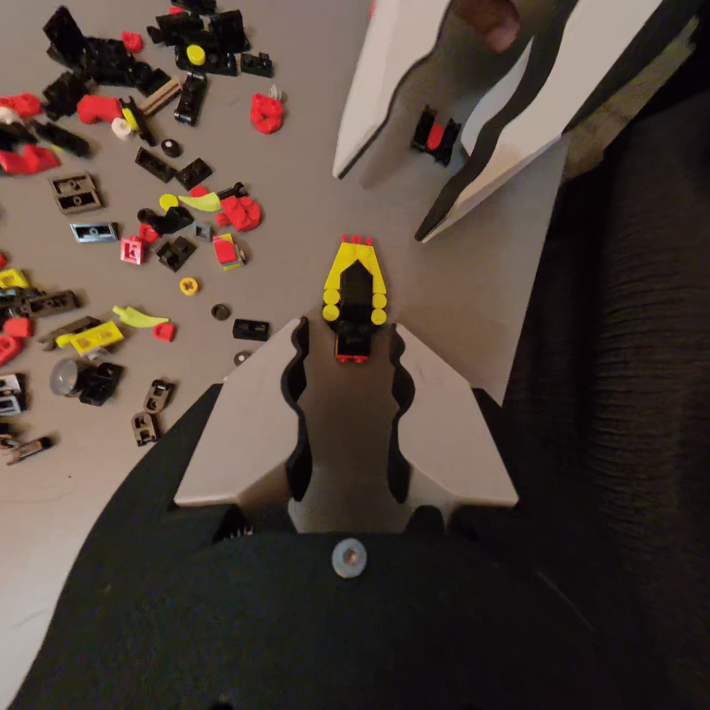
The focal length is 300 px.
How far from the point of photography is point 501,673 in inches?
1.54

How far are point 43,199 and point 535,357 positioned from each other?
0.867 ft

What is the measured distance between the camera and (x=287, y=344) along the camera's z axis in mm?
114

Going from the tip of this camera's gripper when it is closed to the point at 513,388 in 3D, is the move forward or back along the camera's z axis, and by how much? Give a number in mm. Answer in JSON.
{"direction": "forward", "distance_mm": 31}

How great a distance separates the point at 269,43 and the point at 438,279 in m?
0.161

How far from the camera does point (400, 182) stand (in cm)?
17.4

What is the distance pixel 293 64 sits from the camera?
0.547ft

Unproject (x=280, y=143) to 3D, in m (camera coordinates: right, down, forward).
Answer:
(-0.040, -0.114, 0.161)

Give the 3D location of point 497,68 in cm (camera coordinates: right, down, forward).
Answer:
(9.4, -19.0, 19.7)

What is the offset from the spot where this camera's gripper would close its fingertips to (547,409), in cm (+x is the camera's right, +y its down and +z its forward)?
(11.0, 4.5, 1.8)

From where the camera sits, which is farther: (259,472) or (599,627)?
(259,472)

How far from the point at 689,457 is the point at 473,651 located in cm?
15.1

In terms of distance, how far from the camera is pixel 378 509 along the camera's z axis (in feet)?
0.500

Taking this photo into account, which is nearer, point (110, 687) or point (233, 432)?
point (110, 687)

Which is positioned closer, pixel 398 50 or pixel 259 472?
pixel 259 472

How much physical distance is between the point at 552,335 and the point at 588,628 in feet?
0.536

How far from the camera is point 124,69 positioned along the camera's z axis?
14.0 cm

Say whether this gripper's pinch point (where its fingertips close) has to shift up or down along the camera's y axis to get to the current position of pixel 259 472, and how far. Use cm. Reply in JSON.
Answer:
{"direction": "down", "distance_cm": 4.1}

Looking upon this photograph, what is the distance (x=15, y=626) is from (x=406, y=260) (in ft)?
0.771

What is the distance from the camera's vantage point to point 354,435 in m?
0.154

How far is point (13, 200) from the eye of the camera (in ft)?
0.430

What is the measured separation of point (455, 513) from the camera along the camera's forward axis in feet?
0.210

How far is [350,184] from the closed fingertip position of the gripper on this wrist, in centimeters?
8.3

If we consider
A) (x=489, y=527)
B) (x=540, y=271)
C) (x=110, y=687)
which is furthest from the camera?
(x=540, y=271)

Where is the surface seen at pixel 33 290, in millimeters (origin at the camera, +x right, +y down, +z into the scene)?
(-134, -27, 124)

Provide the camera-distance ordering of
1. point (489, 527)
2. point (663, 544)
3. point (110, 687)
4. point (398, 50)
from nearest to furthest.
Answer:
point (110, 687)
point (489, 527)
point (398, 50)
point (663, 544)

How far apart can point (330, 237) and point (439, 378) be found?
0.342ft
